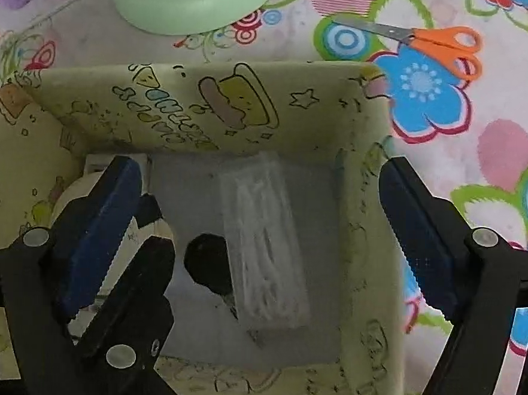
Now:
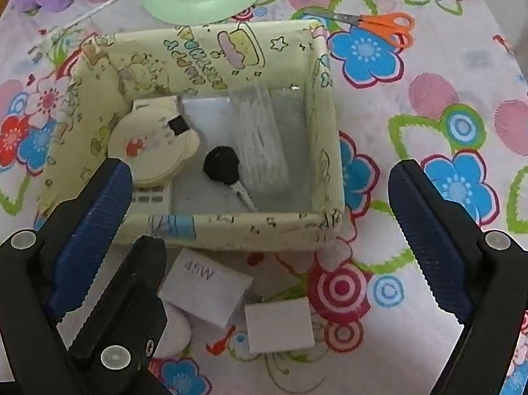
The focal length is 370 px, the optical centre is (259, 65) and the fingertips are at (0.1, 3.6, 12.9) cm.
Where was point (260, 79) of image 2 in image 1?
[269, 142]
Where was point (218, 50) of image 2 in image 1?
[202, 104]
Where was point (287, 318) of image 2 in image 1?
out of view
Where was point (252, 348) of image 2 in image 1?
out of view
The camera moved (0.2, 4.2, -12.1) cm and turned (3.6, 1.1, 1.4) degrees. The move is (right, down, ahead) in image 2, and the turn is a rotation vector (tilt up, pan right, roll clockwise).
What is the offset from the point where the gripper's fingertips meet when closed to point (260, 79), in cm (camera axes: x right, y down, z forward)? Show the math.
In image 1: (269, 142)
Lens distortion: small
With the camera's turn undone = (269, 142) rotated by (-3.6, -1.1, -1.4) degrees = (264, 166)
Parallax in y = 166 − 79 = 87 px
Pixels from centre = 166 − 65 = 101 px
Depth = (focal length × move down − pixels from centre × move ahead) / parallax = (370 × 4.2 − 101 × (-12.1)) / 87 = (1554 − (-1222.1)) / 87 = 2776.1 / 87 = 31.9 cm
Right of the camera = (x − centre x) × depth / focal length = (260 − 259) × 31.9 / 370 = 0.1 cm
Down from the camera = (y − centre y) × depth / focal length = (79 − 65) × 31.9 / 370 = 1.2 cm
Offset = (right, down, depth) − fingertips = (0.1, 1.2, 31.9) − (0.1, 3.6, 12.9) = (0.0, -2.4, 19.0) cm
Between the fingers? no
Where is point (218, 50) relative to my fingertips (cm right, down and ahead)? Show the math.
In image 1: (202, 104)
Lens distortion: small
With the camera's turn undone = (202, 104) rotated by (-3.6, -1.1, -1.4) degrees = (195, 129)
Parallax in y = 129 − 50 = 79 px
Pixels from centre = 129 − 65 = 64 px
Depth = (focal length × move down − pixels from centre × move ahead) / parallax = (370 × 4.2 − 64 × (-12.1)) / 79 = (1554 − (-774.4)) / 79 = 2328.4 / 79 = 29.5 cm
Right of the camera = (x − centre x) × depth / focal length = (218 − 259) × 29.5 / 370 = -3.3 cm
Down from the camera = (y − centre y) × depth / focal length = (50 − 65) × 29.5 / 370 = -1.2 cm
Offset = (right, down, depth) − fingertips = (-3.3, -1.2, 29.5) − (0.1, 3.6, 12.9) = (-3.4, -4.8, 16.6) cm
Between the fingers? no
